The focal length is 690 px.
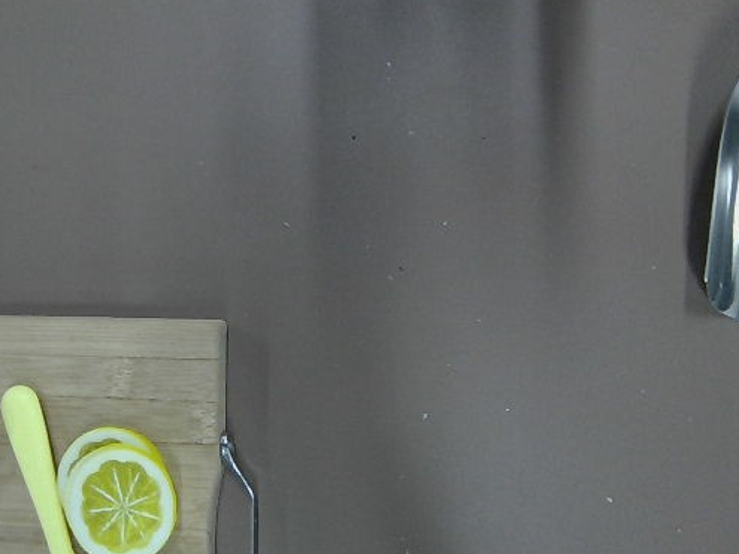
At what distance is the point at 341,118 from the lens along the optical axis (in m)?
0.377

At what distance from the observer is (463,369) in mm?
371

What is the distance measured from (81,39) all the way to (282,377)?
22.5 centimetres

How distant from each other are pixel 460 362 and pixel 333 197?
11.2 centimetres

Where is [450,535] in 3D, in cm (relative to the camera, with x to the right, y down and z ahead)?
(4.3, 13.7, 37.1)

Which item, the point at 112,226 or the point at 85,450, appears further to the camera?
the point at 112,226

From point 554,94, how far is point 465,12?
6.6cm

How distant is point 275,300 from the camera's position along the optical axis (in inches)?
14.89

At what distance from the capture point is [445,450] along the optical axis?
0.371 metres

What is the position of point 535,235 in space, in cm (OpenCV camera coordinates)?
(8.7, -2.2, 36.9)

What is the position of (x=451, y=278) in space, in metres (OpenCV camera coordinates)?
(0.044, 0.001, 0.372)

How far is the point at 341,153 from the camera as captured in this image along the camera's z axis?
0.377 m

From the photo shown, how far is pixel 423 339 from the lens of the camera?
1.222ft

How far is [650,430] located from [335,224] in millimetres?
196

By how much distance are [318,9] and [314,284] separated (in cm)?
15.2

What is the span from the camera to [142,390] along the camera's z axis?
364mm

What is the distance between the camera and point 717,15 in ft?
1.194

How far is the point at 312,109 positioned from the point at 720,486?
0.290 metres

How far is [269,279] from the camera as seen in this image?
37.9 centimetres
